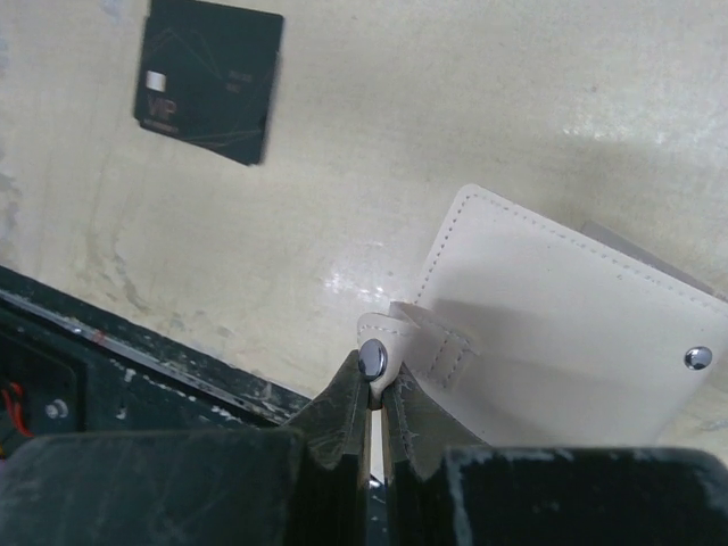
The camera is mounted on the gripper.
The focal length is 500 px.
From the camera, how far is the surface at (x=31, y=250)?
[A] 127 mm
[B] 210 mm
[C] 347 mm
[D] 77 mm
C
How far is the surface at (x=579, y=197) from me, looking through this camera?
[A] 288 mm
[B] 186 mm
B
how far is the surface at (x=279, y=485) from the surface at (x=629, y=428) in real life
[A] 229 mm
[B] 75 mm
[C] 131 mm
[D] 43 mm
C
